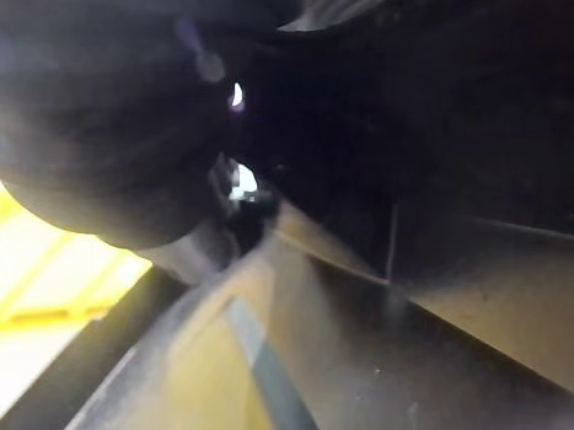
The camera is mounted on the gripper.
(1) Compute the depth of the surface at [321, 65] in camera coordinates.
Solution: Approx. 0.065 m
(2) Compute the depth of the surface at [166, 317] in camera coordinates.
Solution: Approx. 0.090 m
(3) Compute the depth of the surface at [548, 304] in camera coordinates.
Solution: Approx. 0.067 m
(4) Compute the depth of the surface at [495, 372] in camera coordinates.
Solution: Approx. 0.064 m
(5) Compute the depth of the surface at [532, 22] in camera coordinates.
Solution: Approx. 0.052 m
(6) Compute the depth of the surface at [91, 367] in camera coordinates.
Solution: Approx. 0.084 m
